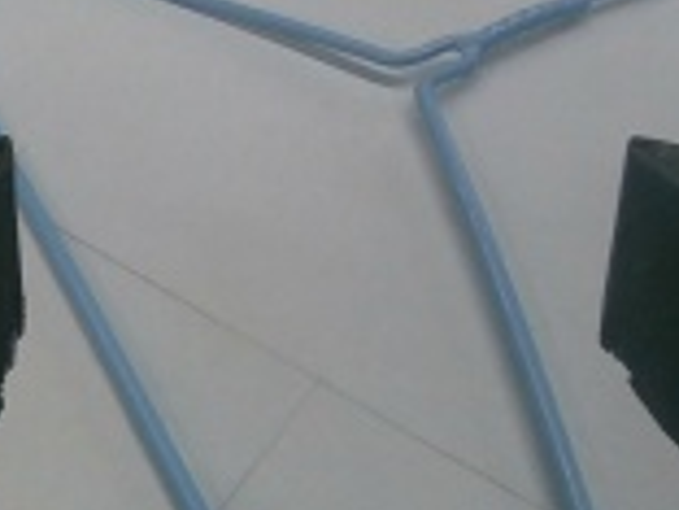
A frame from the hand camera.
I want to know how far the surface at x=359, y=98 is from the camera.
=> ~0.242 m.
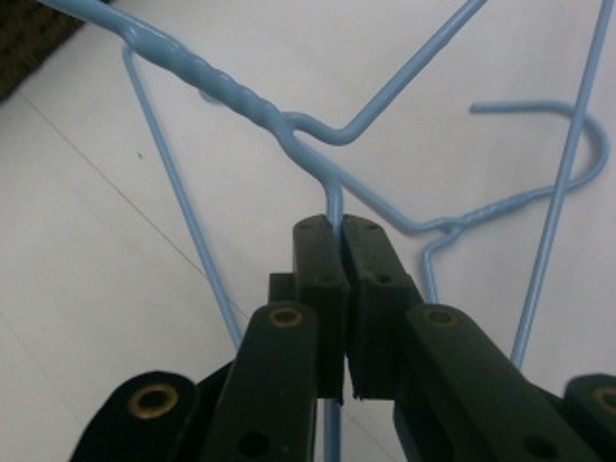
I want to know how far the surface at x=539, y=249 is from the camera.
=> ~0.189 m.
